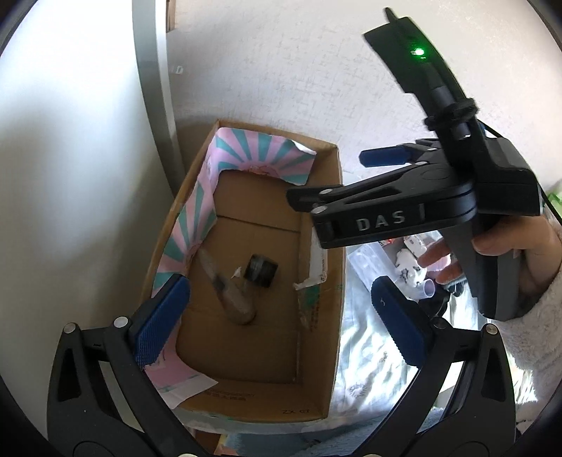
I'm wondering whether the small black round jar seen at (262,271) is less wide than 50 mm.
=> yes
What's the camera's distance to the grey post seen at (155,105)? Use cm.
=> 19.5 cm
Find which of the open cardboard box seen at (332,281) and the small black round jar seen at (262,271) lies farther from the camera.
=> the small black round jar
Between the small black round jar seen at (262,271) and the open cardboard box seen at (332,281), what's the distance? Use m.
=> 0.093 m
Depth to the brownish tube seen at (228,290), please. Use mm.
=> 247 mm
